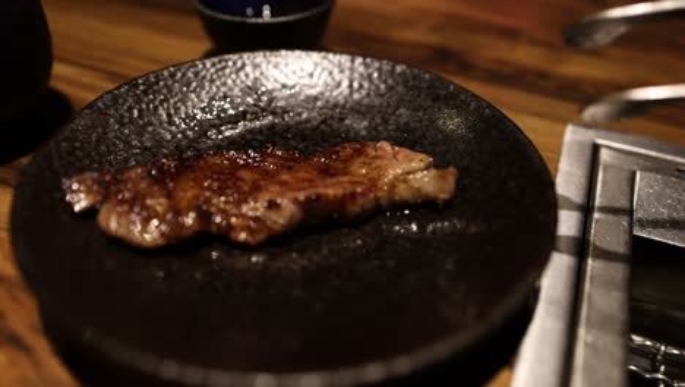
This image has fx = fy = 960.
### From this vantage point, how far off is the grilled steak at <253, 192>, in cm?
32.7 centimeters

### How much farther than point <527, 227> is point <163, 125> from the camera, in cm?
5.3 centimeters

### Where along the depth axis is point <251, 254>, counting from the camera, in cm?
31.6 centimeters

